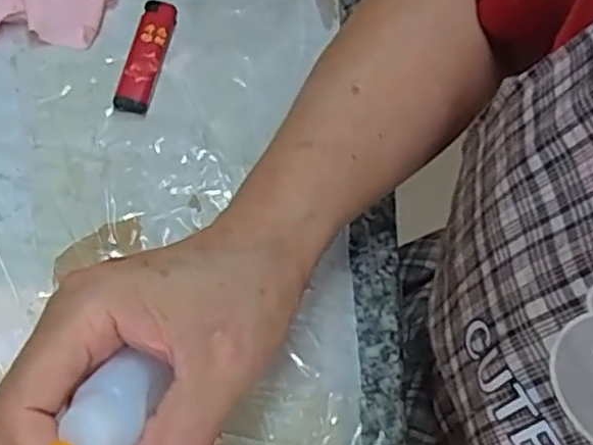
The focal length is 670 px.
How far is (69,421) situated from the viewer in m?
0.176

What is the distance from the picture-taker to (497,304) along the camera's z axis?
237 millimetres

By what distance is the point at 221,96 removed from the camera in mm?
377

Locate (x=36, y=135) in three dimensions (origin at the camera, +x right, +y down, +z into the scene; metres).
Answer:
(-0.136, -0.046, 0.338)

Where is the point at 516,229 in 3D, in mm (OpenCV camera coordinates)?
(68, 3, 240)

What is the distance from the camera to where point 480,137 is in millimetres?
287

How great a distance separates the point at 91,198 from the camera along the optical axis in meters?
0.323

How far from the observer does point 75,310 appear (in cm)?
19.4

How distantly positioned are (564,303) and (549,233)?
0.023m

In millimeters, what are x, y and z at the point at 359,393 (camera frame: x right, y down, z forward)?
(25, 74, 298)

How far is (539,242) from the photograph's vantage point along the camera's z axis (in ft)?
0.759

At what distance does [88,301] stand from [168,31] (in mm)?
231

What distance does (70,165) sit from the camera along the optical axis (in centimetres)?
33.1

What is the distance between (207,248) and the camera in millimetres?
226
